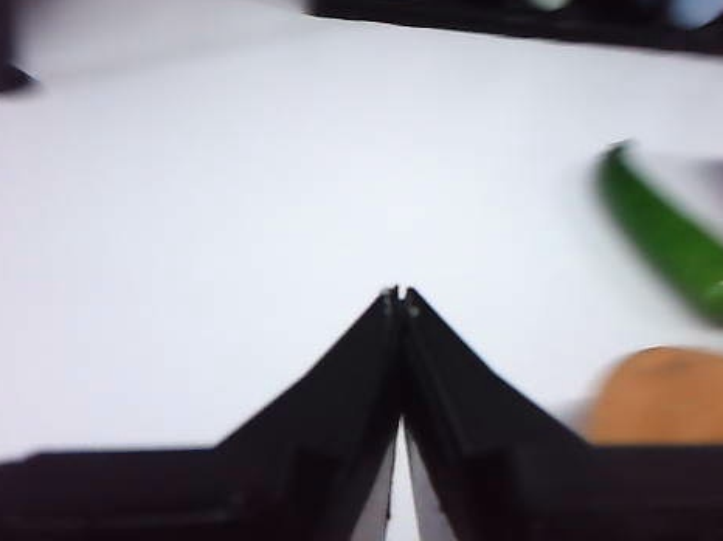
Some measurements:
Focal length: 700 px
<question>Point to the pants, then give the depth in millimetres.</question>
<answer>No pants in view, so I can't say.</answer>
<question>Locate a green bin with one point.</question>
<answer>The camera can't see the green bin from here.</answer>
